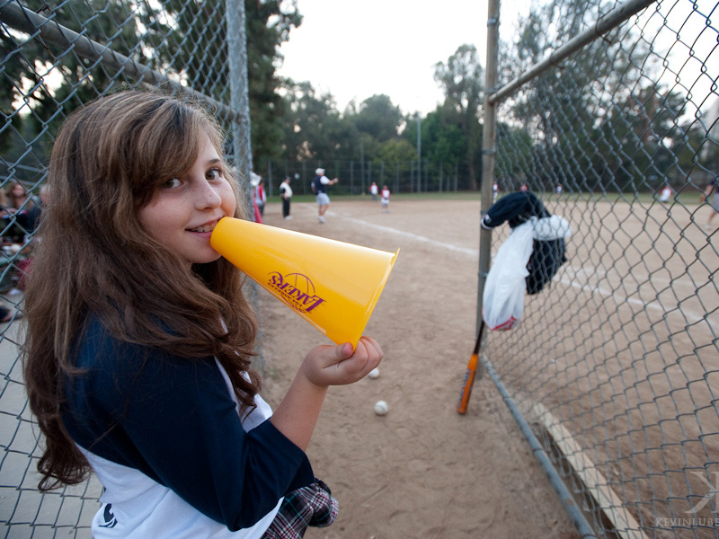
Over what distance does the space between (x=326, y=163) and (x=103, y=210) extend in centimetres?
3532

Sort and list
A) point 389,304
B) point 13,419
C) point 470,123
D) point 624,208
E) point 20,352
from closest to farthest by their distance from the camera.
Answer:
point 20,352
point 13,419
point 389,304
point 624,208
point 470,123

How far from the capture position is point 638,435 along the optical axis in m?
2.49

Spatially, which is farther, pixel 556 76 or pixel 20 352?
pixel 556 76

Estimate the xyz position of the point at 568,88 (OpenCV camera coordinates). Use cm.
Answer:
(134, -116, 241)

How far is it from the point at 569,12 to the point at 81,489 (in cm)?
361

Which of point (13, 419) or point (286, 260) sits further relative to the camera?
point (13, 419)

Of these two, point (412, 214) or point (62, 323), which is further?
point (412, 214)

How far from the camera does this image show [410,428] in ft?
9.27

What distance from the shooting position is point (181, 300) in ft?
3.11

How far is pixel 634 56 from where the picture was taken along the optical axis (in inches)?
70.4

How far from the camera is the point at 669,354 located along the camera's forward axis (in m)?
3.47

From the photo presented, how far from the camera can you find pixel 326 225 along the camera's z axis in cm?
1270

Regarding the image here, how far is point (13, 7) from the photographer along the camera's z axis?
1.12 m

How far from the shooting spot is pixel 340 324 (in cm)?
97

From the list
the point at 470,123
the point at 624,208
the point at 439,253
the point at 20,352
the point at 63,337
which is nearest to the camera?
the point at 63,337

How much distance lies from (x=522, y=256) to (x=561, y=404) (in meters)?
1.10

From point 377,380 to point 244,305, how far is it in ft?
7.92

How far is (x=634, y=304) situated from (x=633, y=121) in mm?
3856

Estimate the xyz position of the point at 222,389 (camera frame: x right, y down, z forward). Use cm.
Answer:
(-31, 27, 88)

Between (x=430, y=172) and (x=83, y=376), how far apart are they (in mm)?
37286

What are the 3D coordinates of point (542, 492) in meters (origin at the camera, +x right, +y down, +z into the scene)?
(1.06, 1.29, 2.18)

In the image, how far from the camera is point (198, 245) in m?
1.04
